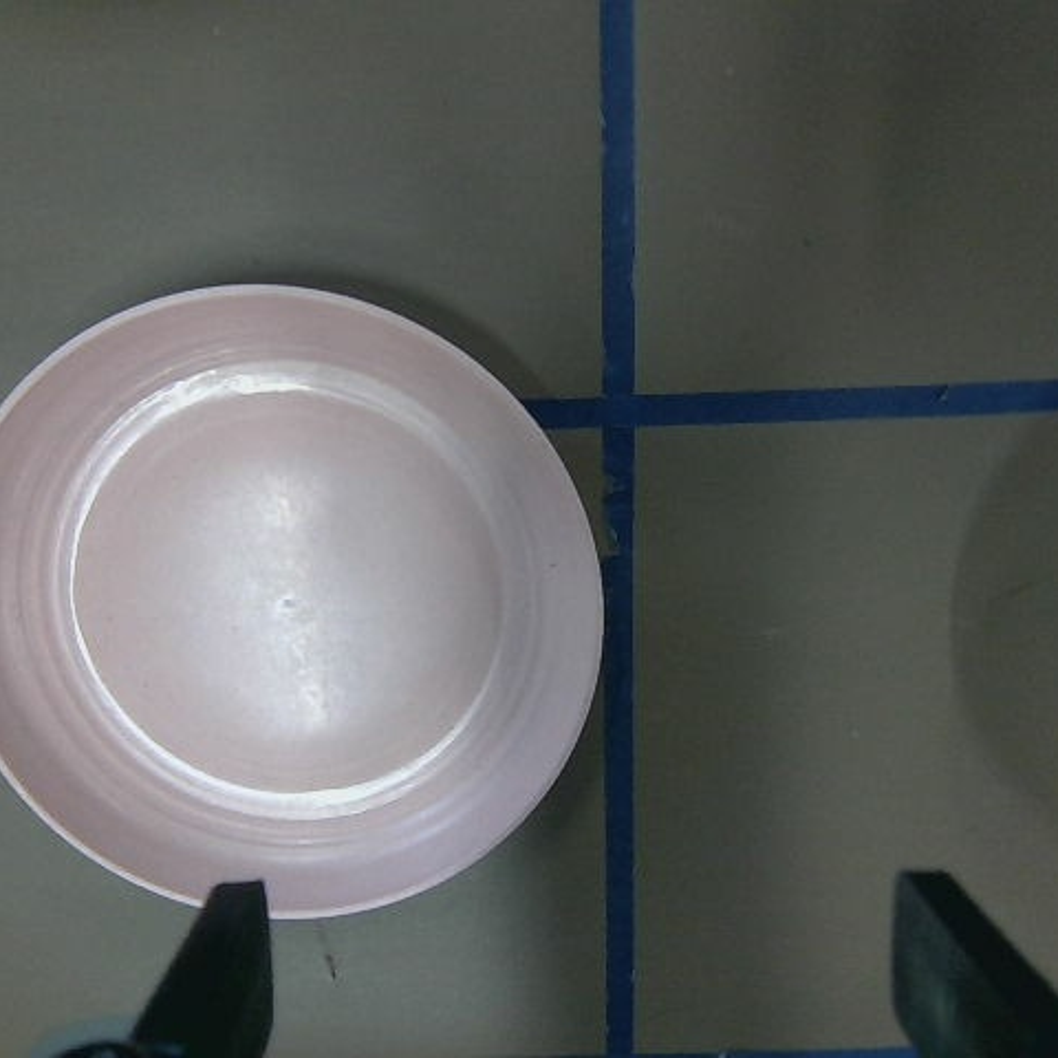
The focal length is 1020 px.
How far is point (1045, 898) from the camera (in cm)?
35.9
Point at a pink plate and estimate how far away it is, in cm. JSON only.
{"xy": [270, 629], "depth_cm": 33.8}
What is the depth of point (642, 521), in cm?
33.0
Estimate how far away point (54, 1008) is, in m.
0.375
